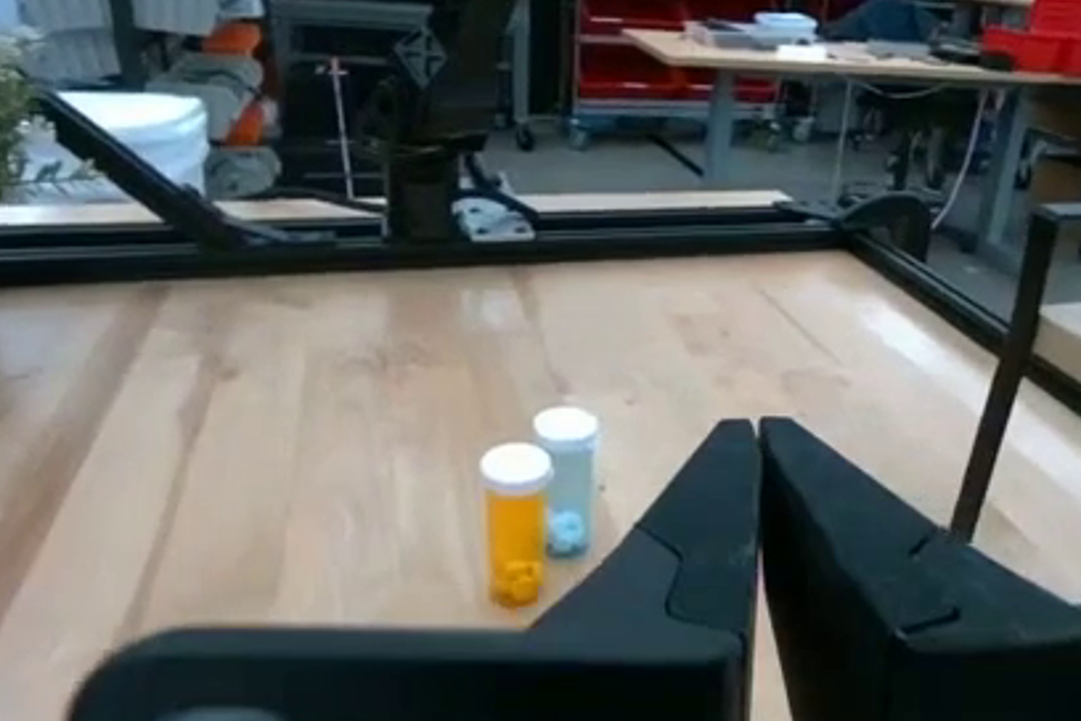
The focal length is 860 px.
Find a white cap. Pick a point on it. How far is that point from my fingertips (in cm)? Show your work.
Where the fingertips would meet: pixel (752, 450), depth ≈ 10.9 cm
White cap: pixel (515, 462), depth ≈ 32.3 cm
Ahead = object depth - fingertip depth = 32.3 - 10.9 = 21.4 cm
Right of the fingertips ≈ -6.8 cm
Down from the fingertips ≈ 4.1 cm
Distance = √(ahead² + right² + down²) = √(21.4² + (-6.8)² + 4.1²) = 22.8 cm
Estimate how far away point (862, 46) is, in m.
3.07
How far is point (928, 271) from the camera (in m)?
0.68
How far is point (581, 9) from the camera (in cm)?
429.9
